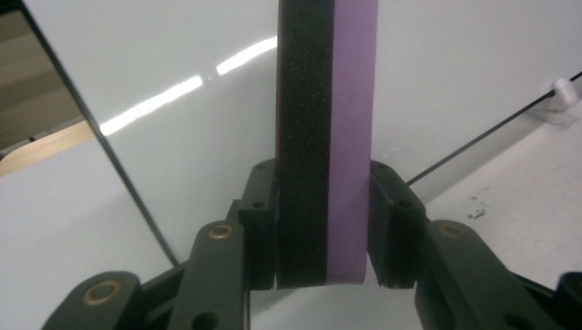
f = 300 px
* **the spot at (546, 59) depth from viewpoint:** 22.0 centimetres
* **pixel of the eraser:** (328, 138)
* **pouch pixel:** pouch not visible
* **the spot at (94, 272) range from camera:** 21.7 centimetres
